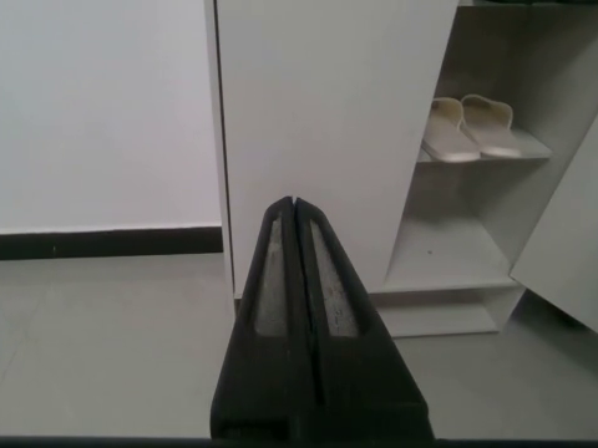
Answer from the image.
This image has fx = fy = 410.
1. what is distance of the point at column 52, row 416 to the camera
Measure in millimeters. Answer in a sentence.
The point at column 52, row 416 has a depth from the camera of 593 mm.
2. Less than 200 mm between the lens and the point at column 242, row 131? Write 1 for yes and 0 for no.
0
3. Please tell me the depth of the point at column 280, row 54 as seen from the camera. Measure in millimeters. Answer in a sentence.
From the lens, the point at column 280, row 54 is about 395 mm away.
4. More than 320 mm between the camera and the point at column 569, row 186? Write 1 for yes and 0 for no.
1
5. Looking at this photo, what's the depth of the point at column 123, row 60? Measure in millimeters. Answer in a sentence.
Relative to the camera, the point at column 123, row 60 sits at a depth of 614 mm.
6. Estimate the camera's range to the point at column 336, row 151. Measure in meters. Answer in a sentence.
Along the camera's viewing axis, the point at column 336, row 151 is 0.476 m out.
